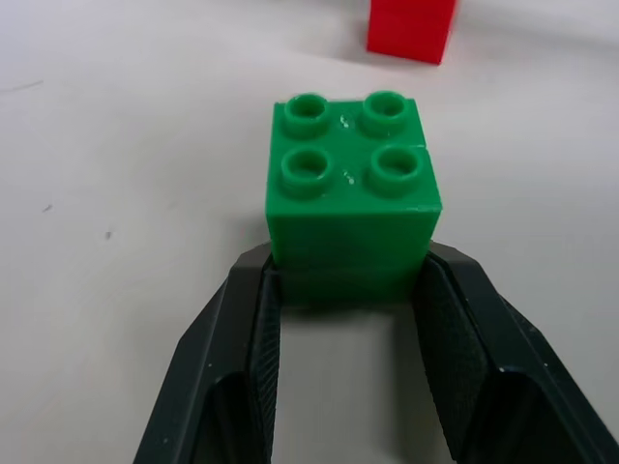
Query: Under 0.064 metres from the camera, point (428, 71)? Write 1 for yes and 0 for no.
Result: 0
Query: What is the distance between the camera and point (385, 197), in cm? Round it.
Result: About 7 centimetres.
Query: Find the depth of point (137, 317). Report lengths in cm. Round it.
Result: Depth: 9 centimetres.
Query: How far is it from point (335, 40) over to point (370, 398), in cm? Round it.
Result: Around 14 centimetres.
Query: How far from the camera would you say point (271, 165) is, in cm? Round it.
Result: About 8 centimetres.
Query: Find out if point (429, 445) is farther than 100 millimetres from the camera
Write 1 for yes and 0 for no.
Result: 0
